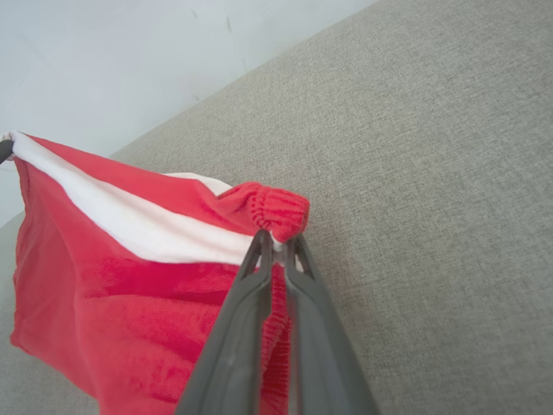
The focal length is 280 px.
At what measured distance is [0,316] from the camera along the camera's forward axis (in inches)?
11.31

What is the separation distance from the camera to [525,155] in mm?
119

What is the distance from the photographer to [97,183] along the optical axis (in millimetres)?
170

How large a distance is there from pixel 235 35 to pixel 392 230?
40.4cm

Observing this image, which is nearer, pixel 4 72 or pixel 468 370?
pixel 468 370

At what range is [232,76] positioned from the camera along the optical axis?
1.534 feet

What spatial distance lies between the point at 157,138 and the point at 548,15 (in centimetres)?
34.2

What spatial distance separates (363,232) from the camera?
13.8 cm

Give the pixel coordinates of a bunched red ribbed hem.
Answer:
[280, 235]

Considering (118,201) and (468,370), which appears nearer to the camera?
(468,370)

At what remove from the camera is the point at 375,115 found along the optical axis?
0.558 ft

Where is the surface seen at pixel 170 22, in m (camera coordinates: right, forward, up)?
(-0.149, 0.394, 0.260)

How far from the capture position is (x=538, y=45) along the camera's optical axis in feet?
0.465

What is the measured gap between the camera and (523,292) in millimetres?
100

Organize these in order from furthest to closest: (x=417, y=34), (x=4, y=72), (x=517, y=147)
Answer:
1. (x=4, y=72)
2. (x=417, y=34)
3. (x=517, y=147)

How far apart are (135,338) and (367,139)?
15.8cm

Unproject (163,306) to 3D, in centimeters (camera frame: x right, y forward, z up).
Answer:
(-5.3, 13.5, -4.7)

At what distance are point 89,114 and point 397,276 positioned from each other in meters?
0.579
